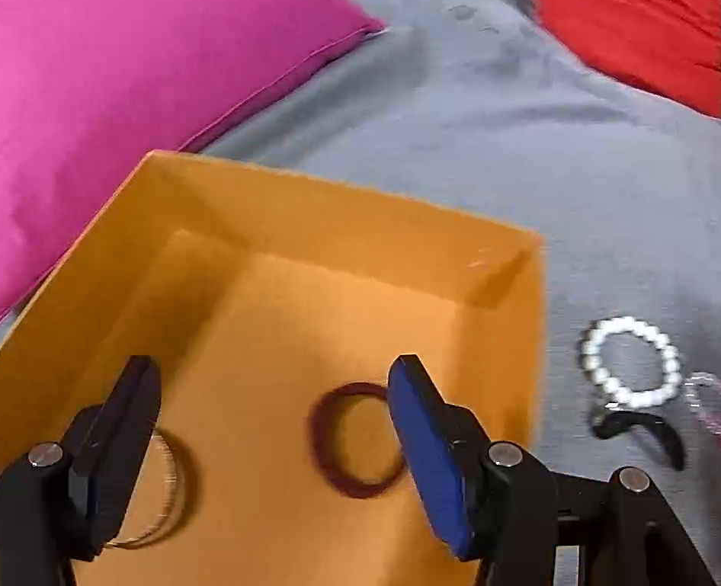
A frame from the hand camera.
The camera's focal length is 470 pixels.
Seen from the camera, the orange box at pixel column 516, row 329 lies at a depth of 8 inches.
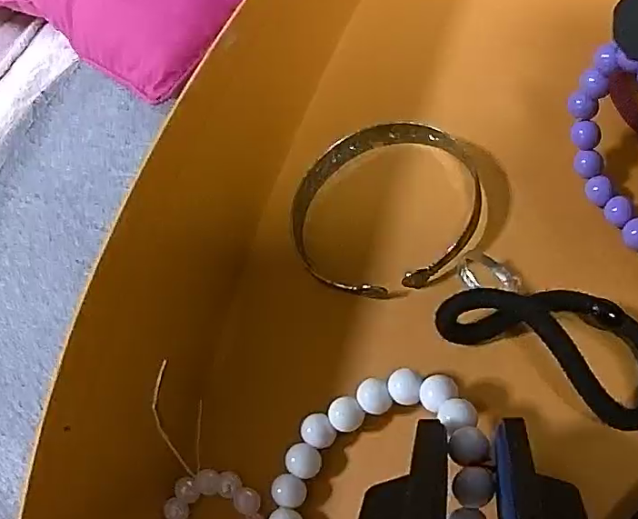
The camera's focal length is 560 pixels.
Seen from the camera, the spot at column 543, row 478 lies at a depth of 3 inches.
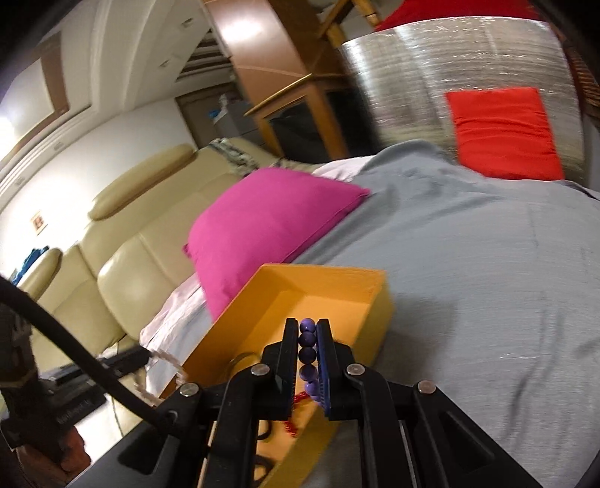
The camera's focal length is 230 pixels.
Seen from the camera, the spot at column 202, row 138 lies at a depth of 151 inches.
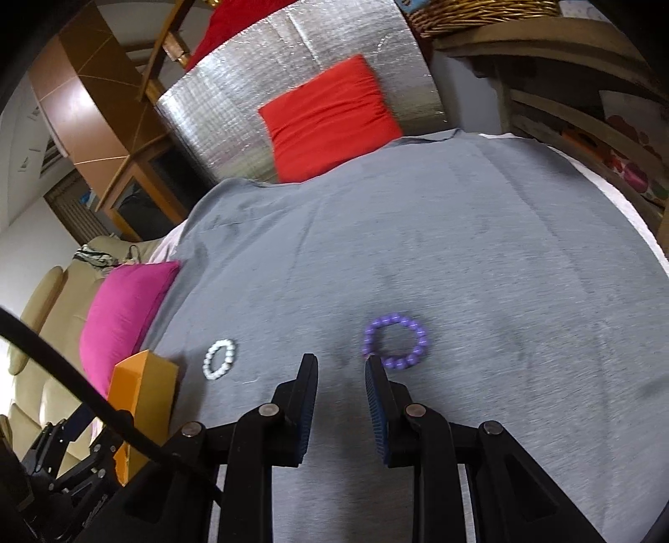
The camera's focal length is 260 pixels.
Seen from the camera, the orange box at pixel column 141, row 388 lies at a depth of 10 inches.
